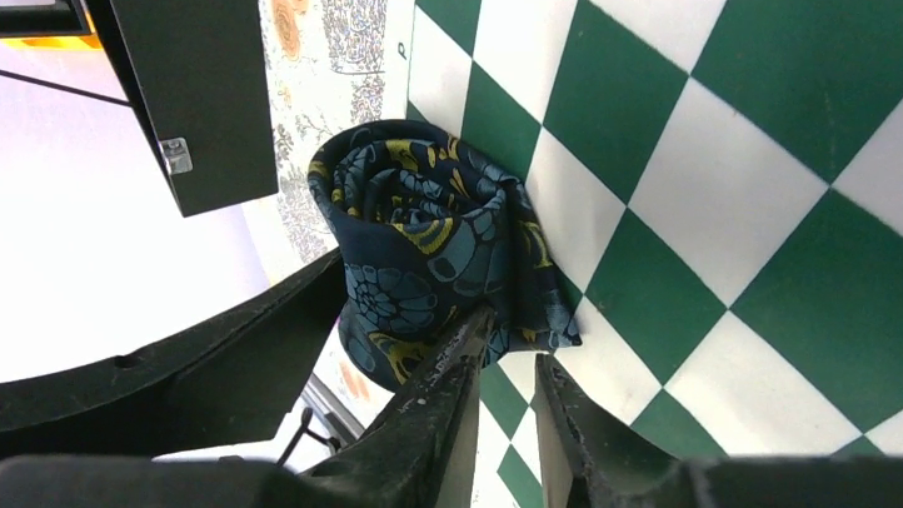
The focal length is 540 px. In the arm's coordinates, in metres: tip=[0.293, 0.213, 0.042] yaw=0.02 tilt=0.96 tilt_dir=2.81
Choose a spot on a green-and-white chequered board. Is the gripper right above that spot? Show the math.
Green-and-white chequered board: at (767, 142)
Where the gripper would land: (601, 317)
Offset right in the image ≈ 0.038 m
Offset up in the image ≈ 0.064 m
Image right, in the arm's axes = (cos(yaw), sin(yaw)) = (cos(0.02), sin(0.02)) = (1.000, 0.020)
Image up, in the arm's axes = (-sin(yaw), cos(yaw)) = (-0.020, 1.000)
Move = offset right × image right + offset up × image up = 0.038 × (1.000, 0.020) + 0.064 × (-0.020, 1.000) = (0.037, 0.065) m
Goal = tip + move = (0.293, 0.213) + (0.037, 0.065) = (0.330, 0.278) m
Distance to move = √(0.037² + 0.065²) = 0.075 m
Lined up (within 0.02 m)? 0.075 ≥ 0.02, so no
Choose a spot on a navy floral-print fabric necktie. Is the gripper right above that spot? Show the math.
Navy floral-print fabric necktie: at (413, 173)
Where the gripper would land: (601, 317)
Offset right in the image ≈ -0.083 m
Offset up in the image ≈ 0.026 m
Image right, in the arm's axes = (cos(yaw), sin(yaw)) = (cos(0.02), sin(0.02)) = (1.000, 0.020)
Image up, in the arm's axes = (-sin(yaw), cos(yaw)) = (-0.020, 1.000)
Move = offset right × image right + offset up × image up = -0.083 × (1.000, 0.020) + 0.026 × (-0.020, 1.000) = (-0.084, 0.024) m
Goal = tip + move = (0.293, 0.213) + (-0.084, 0.024) = (0.209, 0.237) m
Distance to move = √((-0.084)² + 0.024²) = 0.087 m
Lined up (within 0.02 m)? 0.087 ≥ 0.02, so no
